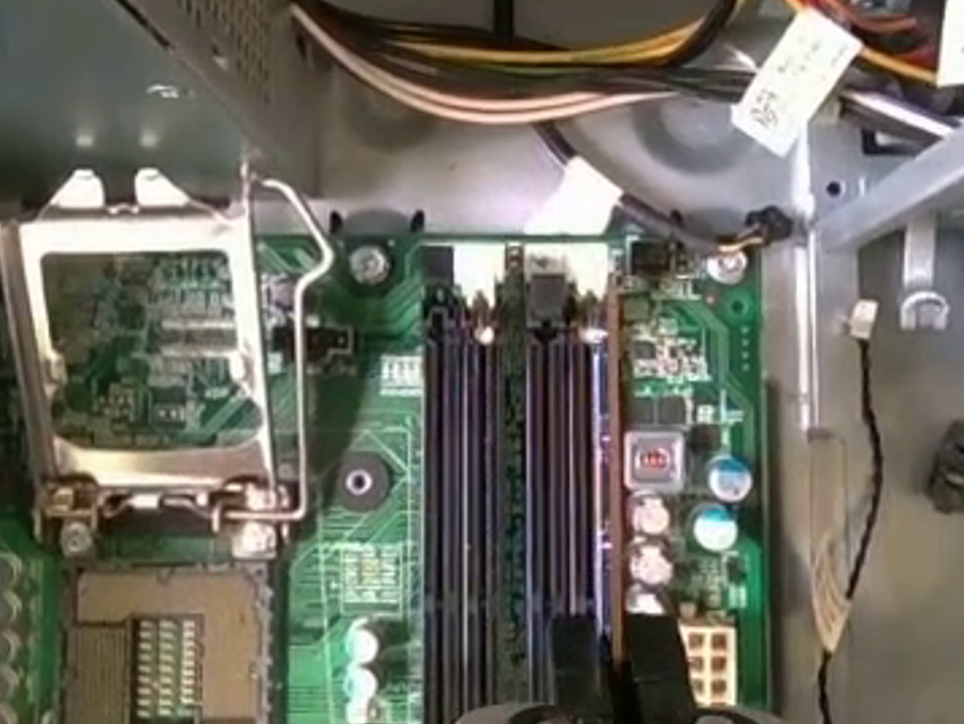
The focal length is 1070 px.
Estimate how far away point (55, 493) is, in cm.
20.8
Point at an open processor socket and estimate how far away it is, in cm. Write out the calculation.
Location: (163, 652)
Edges: (66, 672), (268, 672)
Span in the image = 268 - 66 = 202 px
Actual span ≈ 4.0 cm
Distance from the camera = focal length × actual span / span in the image = 1070 × 4.0 / 202 = 21.2 cm
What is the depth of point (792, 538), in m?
0.221
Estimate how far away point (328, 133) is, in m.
0.229
